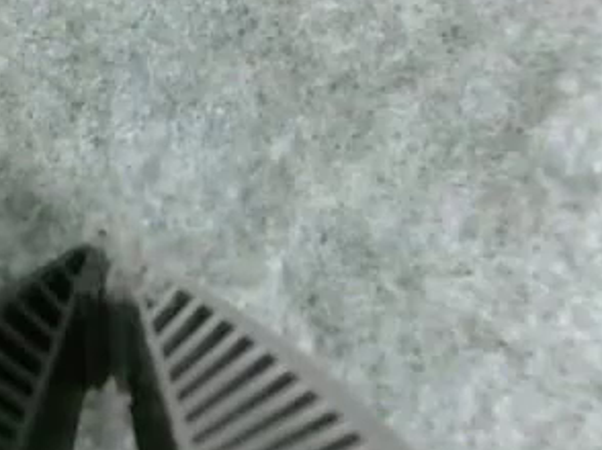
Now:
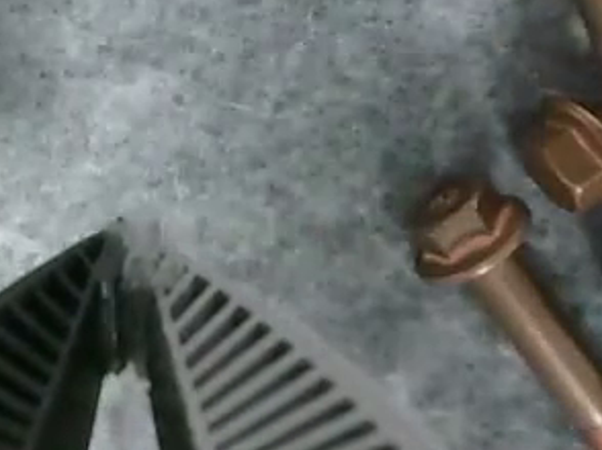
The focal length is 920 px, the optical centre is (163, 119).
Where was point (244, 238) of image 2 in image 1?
out of view
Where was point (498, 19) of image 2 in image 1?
out of view
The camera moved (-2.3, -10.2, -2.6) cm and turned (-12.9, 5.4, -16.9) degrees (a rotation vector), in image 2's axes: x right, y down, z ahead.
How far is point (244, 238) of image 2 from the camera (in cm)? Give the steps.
Match in image 1: out of view, so can't triangulate
Depth by eye ≈ 15.8 cm
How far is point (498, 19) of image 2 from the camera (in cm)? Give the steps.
Match in image 1: out of view, so can't triangulate
Depth by eye ≈ 15.5 cm
